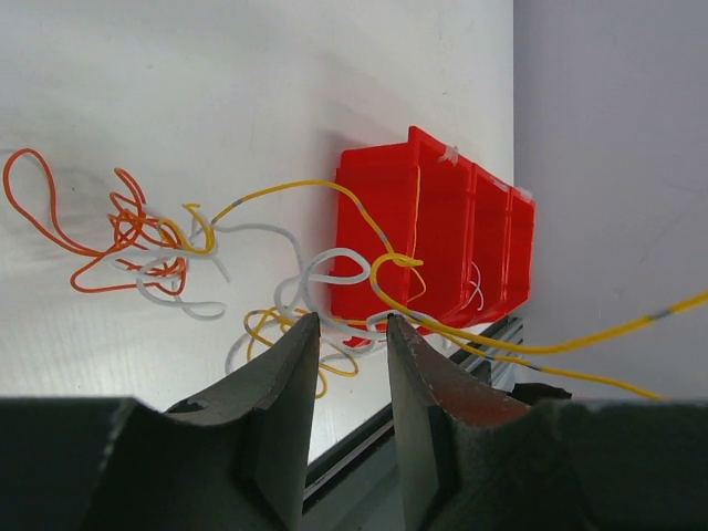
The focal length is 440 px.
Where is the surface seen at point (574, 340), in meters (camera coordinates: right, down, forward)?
(0.415, 0.128, 0.819)

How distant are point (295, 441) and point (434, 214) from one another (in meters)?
0.372

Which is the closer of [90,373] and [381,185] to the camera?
[90,373]

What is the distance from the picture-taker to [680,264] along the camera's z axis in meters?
0.703

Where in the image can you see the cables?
(144,238)

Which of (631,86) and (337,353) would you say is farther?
(631,86)

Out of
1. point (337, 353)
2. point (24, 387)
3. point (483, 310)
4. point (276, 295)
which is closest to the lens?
point (24, 387)

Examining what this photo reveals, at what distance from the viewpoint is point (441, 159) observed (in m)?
0.378

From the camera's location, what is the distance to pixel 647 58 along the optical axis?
0.683m

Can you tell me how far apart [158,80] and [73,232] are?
100 millimetres

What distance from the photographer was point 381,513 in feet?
1.526

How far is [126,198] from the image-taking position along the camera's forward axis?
23.6 cm

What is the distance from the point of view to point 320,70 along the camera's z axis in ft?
1.165

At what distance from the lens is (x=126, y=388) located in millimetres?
242

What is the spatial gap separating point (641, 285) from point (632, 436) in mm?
850

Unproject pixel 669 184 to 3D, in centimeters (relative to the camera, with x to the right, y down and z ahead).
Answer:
(50.6, -14.3, 69.3)

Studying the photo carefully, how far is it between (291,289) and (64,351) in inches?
6.32

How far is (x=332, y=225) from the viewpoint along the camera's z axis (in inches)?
14.92

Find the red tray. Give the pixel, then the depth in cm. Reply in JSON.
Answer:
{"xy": [443, 243], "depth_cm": 43.1}
